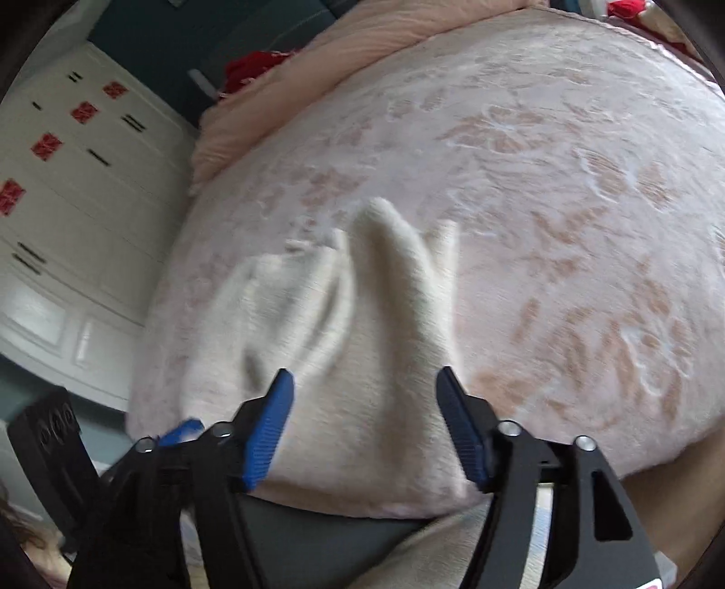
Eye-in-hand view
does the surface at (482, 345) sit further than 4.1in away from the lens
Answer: Yes.
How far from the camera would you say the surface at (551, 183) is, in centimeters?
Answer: 21.4cm.
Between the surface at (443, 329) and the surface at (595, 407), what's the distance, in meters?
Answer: 0.126m.
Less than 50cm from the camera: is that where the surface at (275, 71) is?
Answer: No.
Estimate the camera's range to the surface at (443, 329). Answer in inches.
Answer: 7.0in.
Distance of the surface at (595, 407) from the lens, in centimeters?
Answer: 13.5cm.
